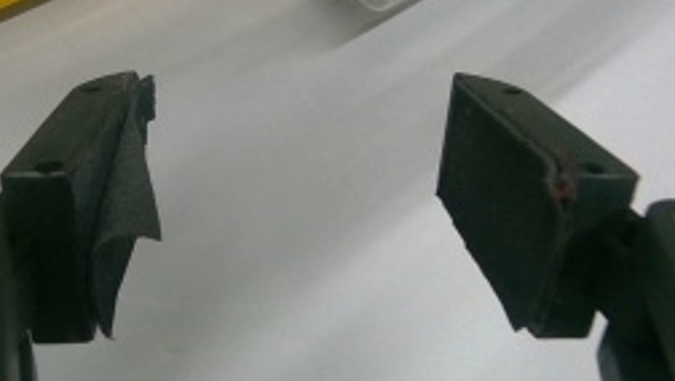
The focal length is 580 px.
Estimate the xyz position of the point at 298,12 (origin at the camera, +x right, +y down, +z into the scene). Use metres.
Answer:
(-0.016, -0.072, 0.229)

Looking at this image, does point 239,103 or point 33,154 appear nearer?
point 33,154

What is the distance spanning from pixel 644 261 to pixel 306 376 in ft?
0.349

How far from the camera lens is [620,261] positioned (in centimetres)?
8.2

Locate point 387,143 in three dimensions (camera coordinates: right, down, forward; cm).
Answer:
(1.7, -1.7, 20.7)

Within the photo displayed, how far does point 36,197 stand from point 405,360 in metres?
0.125

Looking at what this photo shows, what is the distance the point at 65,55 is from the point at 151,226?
0.139 m

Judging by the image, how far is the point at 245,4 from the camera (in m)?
0.226

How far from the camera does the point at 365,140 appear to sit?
0.206 m

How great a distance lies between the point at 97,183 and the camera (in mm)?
82

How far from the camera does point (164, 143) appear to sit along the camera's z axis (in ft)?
0.619

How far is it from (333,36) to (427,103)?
4.5 centimetres

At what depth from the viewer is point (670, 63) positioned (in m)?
0.255

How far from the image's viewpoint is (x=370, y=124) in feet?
0.687

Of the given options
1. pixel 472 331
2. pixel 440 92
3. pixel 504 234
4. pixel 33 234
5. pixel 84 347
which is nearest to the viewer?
pixel 33 234

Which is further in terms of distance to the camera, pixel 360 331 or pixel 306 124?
pixel 306 124

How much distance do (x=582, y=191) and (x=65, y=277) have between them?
71 millimetres

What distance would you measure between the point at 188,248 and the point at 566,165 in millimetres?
120

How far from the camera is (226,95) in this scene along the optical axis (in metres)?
0.203

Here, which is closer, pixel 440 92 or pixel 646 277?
pixel 646 277

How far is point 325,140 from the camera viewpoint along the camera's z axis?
0.663ft

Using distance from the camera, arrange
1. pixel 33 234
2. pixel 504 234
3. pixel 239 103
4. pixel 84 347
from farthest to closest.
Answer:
pixel 239 103, pixel 84 347, pixel 504 234, pixel 33 234

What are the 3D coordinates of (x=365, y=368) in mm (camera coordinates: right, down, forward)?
(7, 50, 168)
